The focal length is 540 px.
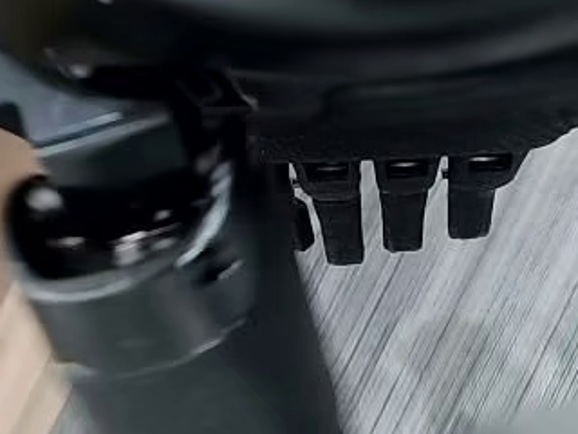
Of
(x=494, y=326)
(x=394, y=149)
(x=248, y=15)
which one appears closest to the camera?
(x=248, y=15)

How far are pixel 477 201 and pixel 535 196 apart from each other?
460mm

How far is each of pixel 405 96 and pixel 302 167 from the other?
0.132 ft

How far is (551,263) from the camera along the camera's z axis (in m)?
0.513

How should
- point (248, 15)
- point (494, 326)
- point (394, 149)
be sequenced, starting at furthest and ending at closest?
point (494, 326) → point (394, 149) → point (248, 15)

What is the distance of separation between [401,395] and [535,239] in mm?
207

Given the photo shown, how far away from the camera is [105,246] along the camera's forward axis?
65 mm

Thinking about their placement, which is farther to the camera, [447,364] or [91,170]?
[447,364]

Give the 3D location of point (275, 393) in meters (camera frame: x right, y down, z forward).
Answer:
(-0.002, 0.024, 0.073)

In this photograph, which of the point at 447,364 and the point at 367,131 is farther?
the point at 447,364

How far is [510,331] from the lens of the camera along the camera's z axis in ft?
1.670

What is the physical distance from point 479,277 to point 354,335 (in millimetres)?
144

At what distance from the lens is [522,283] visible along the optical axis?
0.518 meters

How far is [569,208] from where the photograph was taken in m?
0.522

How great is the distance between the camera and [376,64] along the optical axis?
0.182ft

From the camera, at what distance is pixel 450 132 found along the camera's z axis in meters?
0.070

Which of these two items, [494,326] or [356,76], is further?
[494,326]

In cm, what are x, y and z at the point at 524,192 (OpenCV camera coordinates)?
(24.1, -2.6, 54.5)

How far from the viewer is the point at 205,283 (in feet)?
0.211

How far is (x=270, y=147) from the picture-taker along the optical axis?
73 mm

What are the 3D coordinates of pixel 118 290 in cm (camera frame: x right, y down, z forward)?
(-1.9, 0.8, 6.2)

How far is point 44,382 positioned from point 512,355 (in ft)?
1.740
